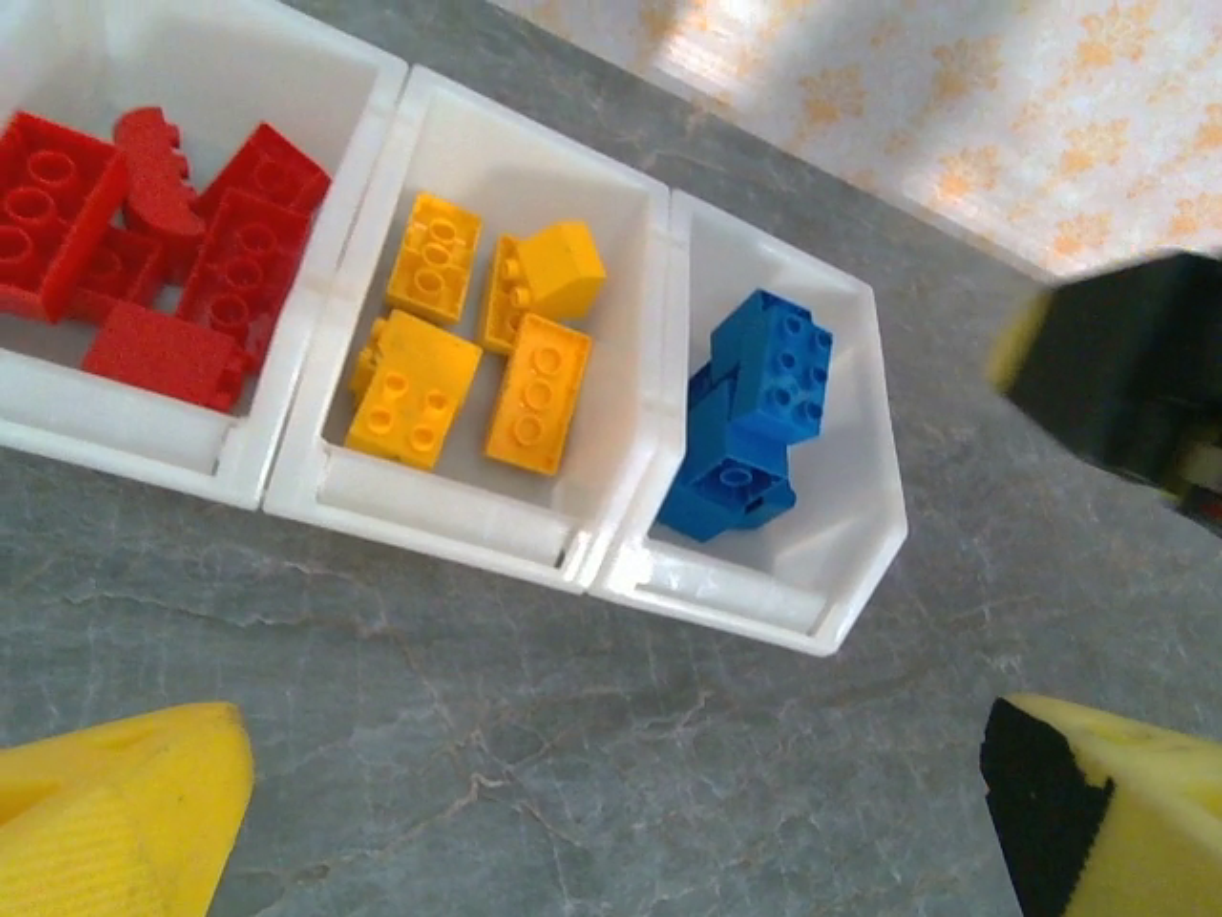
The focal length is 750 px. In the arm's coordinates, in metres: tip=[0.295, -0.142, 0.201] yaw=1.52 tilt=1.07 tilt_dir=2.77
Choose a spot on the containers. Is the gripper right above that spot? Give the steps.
Containers: pixel (442, 541)
Going straight down, the gripper lands at: (326, 834)
Error right in the picture ≈ 0.018 m
Error up in the picture ≈ 0.092 m
Picture right, in the arm's axes = (cos(yaw), sin(yaw)) = (cos(1.52), sin(1.52)) = (0.051, 0.999)
Picture up, in the arm's axes = (-sin(yaw), cos(yaw)) = (-0.999, 0.051)
Move = error right * picture right + error up * picture up = 0.018 * (0.051, 0.999) + 0.092 * (-0.999, 0.051) = (-0.091, 0.023) m
Target = tip + move = (0.295, -0.142) + (-0.091, 0.023) = (0.204, -0.119) m
Length of the move = sqrt((-0.091)^2 + 0.023^2) = 0.094 m
Lined up (within 0.02 m)? 0.094 >= 0.02, so no
